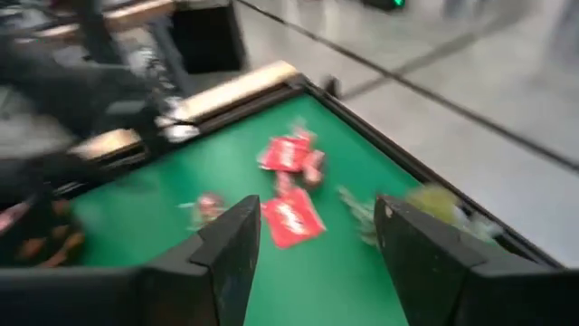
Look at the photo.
gripper pushed 95 centimeters where it points... still short of the packets at pixel (290, 155)?
A: No
B: Yes
A
